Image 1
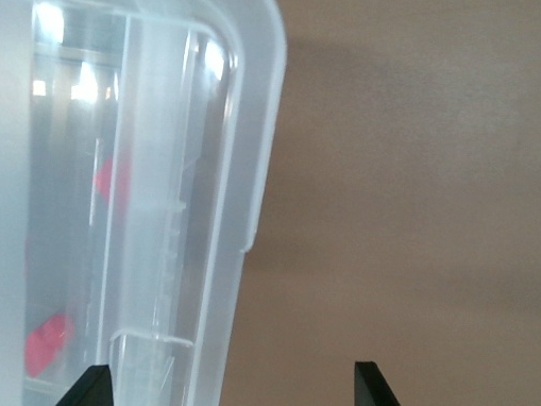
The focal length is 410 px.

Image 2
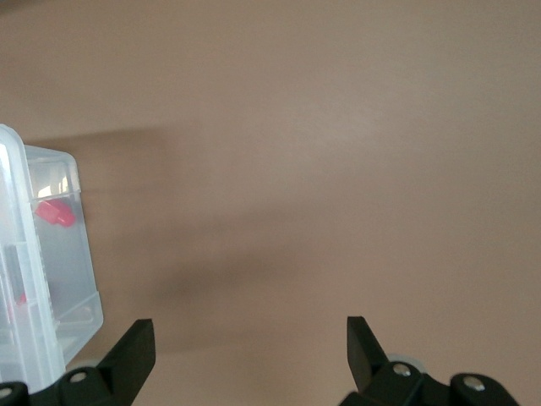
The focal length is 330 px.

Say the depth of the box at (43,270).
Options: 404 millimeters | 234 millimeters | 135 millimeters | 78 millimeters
404 millimeters
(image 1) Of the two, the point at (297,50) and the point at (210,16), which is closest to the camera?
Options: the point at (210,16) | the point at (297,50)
the point at (210,16)
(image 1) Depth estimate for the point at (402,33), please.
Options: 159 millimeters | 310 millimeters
310 millimeters
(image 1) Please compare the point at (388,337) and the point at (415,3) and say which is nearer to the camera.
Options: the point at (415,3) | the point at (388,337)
the point at (415,3)
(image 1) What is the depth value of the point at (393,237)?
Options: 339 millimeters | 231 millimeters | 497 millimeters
339 millimeters
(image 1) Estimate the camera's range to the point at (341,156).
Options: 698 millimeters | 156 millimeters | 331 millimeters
331 millimeters
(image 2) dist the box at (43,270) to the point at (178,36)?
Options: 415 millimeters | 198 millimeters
415 millimeters
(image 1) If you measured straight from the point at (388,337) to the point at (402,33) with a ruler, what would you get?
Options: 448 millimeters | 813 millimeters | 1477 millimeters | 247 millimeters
247 millimeters
